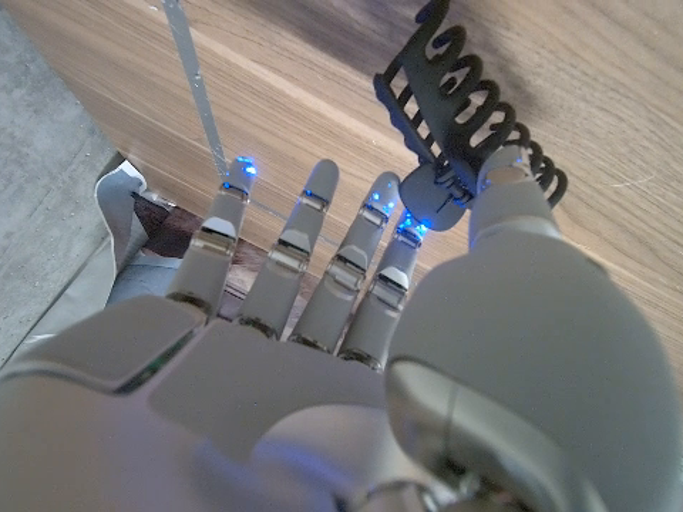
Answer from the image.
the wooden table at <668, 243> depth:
22.8 cm
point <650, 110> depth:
16.1 cm
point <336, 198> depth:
36.7 cm
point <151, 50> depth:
27.6 cm
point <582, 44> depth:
14.9 cm
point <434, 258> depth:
39.3 cm
